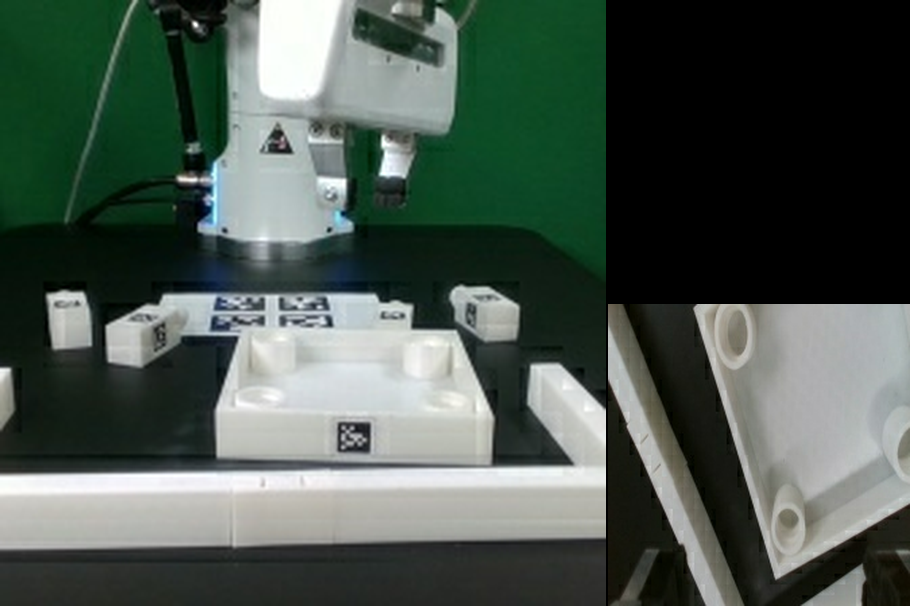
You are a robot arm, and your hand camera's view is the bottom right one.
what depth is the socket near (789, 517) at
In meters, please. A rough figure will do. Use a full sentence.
The camera is separated from the socket near (789, 517) by 0.23 meters.

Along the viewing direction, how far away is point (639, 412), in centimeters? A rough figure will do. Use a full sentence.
In camera coordinates, point (639, 412) has a depth of 20 centimeters.

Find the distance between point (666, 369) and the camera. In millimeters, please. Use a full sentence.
Point (666, 369) appears at a camera distance of 219 millimeters.

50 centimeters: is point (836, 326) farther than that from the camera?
no

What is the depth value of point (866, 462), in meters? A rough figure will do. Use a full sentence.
Point (866, 462) is at a depth of 0.21 meters.

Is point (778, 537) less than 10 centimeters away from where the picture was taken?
no

